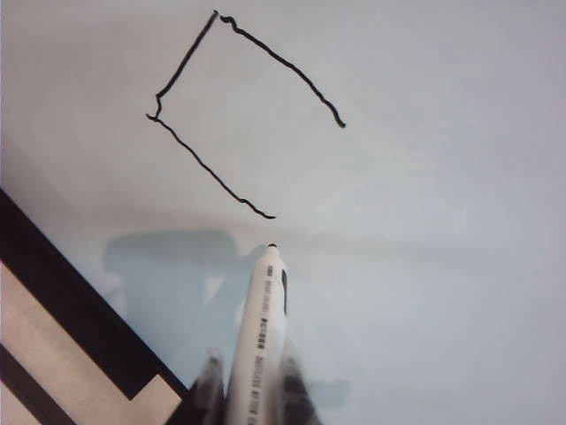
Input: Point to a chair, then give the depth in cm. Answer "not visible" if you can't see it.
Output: not visible
Input: Can you see a pen? True or false?
Output: True
Input: how far behind the rectangle at (239, 116), depth-wise, is the surface at (142, 266) in cm? Answer "not visible" if you can't see it.
Output: Around 9.1 cm
Input: Tell me how far into the scene the surface at (265, 195) sits, measured from the camera. Answer in cm.
Output: Around 19.9 cm
